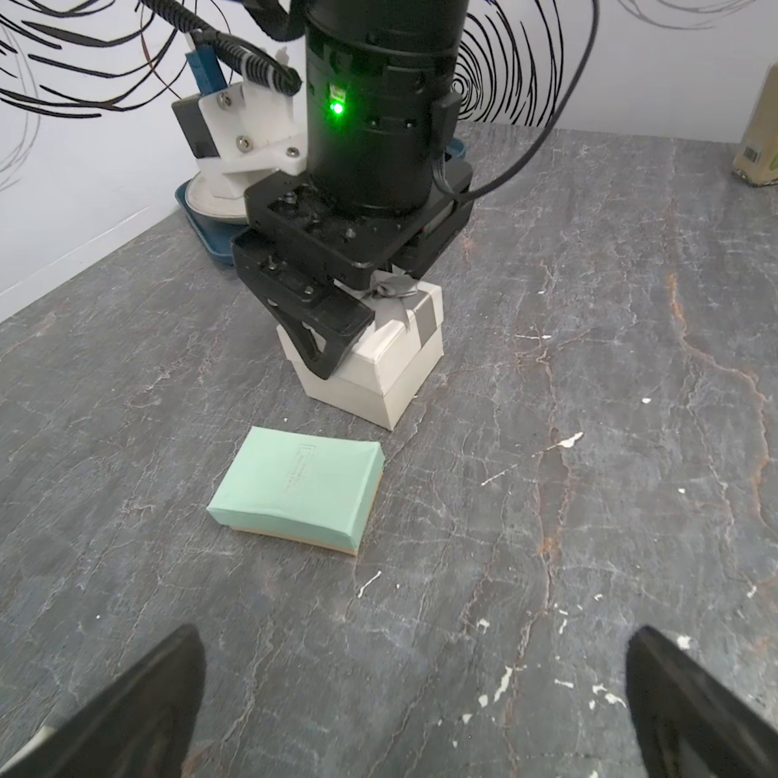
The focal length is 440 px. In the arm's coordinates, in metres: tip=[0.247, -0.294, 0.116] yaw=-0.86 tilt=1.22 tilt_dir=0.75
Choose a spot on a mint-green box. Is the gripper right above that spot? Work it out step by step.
Mint-green box: at (297, 488)
Going straight down, the gripper lands at: (454, 725)
Offset right in the image ≈ -0.073 m
Offset up in the image ≈ 0.092 m
Image right, in the arm's axes = (cos(yaw), sin(yaw)) = (cos(-0.86), sin(-0.86)) = (0.652, -0.758)
Image up, in the arm's axes = (-sin(yaw), cos(yaw)) = (0.758, 0.652)
Move = offset right · image right + offset up · image up = -0.073 · (0.652, -0.758) + 0.092 · (0.758, 0.652) = (0.022, 0.115) m
Goal = tip + move = (0.247, -0.294) + (0.022, 0.115) = (0.269, -0.179) m
Distance to move = √(0.022² + 0.115²) = 0.117 m
Lined up (within 0.02 m)? 0.117 ≥ 0.02, so no
